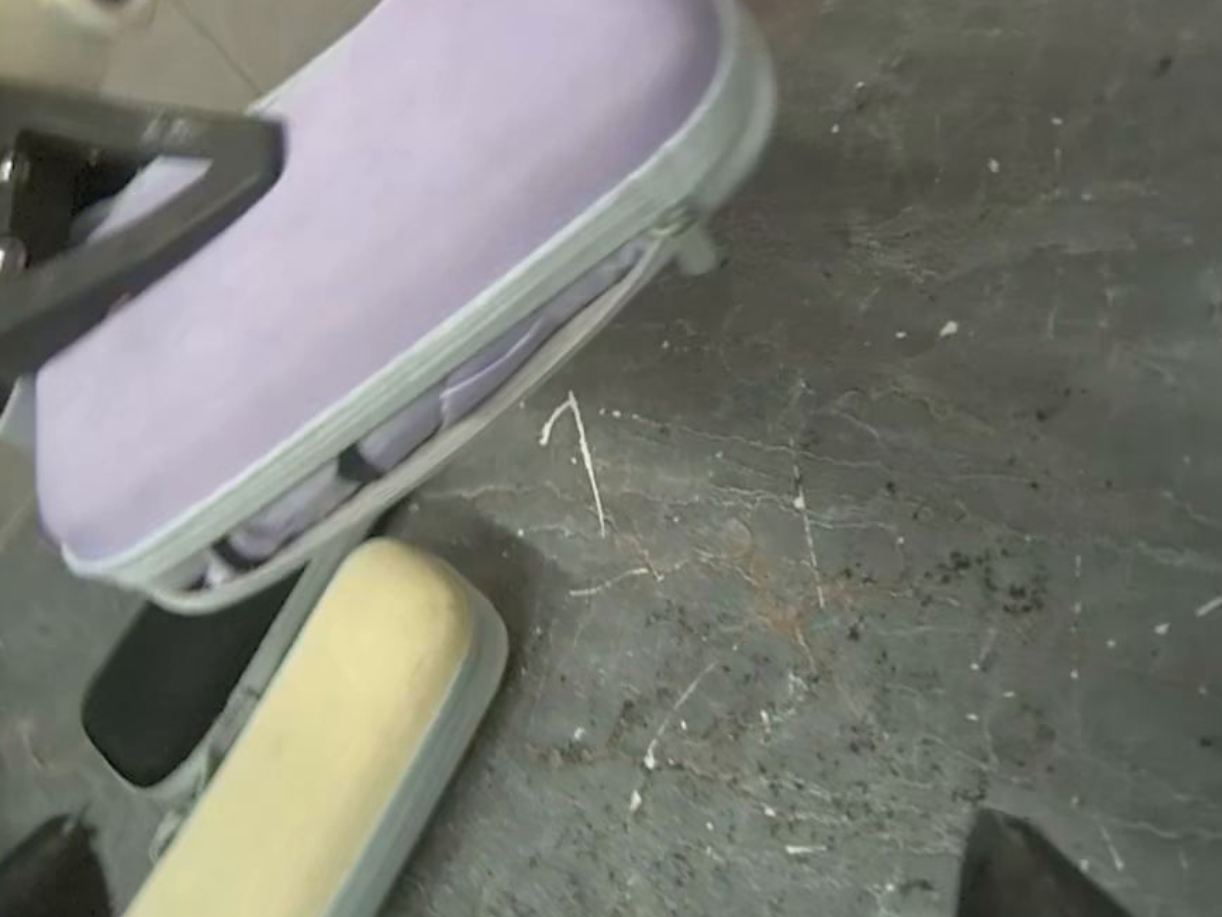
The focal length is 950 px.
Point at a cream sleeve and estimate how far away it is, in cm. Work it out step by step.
Pixel: (299, 820)
Edge pixels: (206, 790), (390, 890)
Span in pixels = sqrt((390 - 206)^2 + (890 - 790)^2) = 209 px
True span: about 7.4 cm
Distance = focal length * true span / span in pixels = 950 * 7.4 / 209 = 33.6 cm
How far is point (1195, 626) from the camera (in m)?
0.250
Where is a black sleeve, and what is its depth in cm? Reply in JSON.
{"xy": [176, 689], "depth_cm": 37.6}
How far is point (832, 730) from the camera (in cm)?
28.4
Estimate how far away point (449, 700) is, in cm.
31.6
